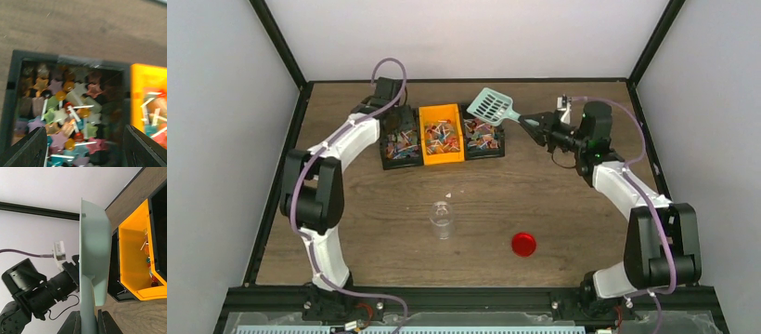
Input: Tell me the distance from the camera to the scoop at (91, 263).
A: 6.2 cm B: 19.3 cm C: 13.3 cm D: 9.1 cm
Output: C
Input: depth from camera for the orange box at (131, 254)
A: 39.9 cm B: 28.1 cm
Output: A
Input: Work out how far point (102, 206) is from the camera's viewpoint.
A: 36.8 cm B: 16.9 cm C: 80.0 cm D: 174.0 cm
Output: C
